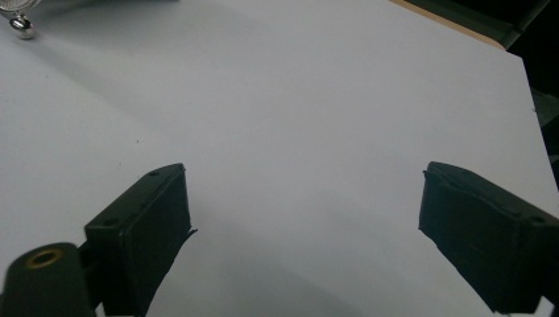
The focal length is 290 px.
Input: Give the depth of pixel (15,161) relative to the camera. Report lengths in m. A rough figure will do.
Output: 0.13
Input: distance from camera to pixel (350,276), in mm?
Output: 132
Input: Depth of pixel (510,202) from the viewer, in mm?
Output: 68
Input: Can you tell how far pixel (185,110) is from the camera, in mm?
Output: 171
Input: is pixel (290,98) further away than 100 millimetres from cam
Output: yes
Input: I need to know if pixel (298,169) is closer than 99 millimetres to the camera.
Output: no
